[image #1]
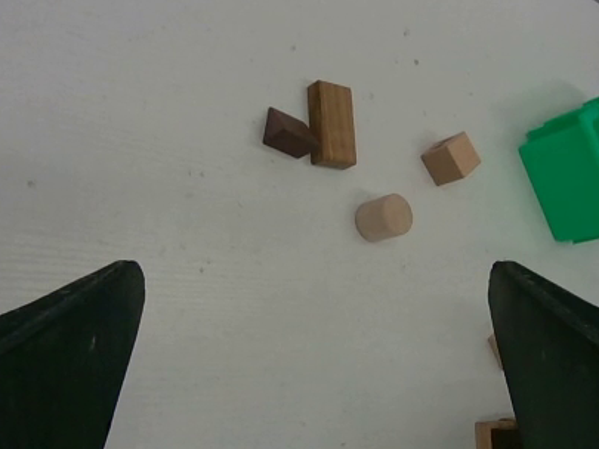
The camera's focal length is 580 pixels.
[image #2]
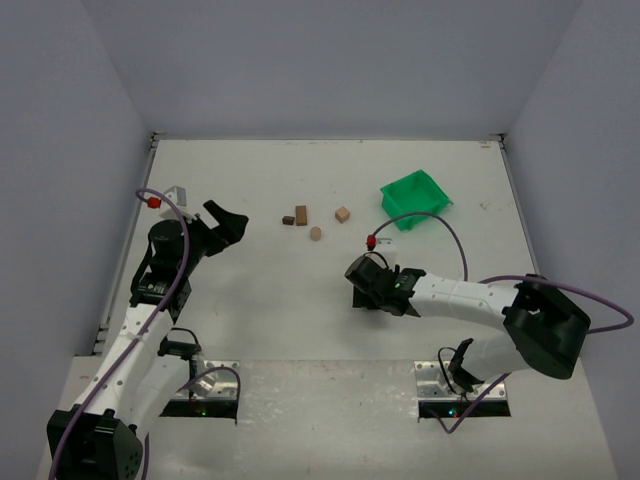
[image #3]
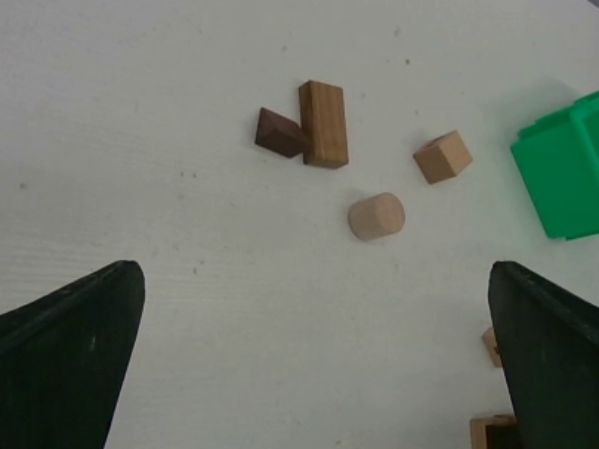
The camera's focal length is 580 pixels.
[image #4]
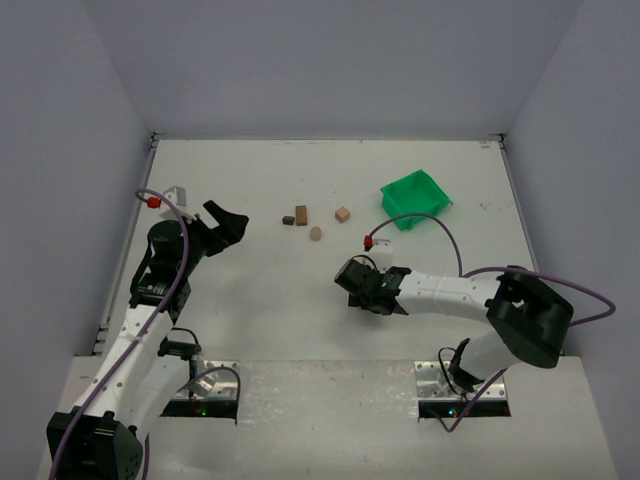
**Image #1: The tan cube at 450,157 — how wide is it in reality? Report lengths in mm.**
40 millimetres

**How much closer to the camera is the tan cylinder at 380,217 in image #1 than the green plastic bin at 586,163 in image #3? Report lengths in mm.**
116 millimetres

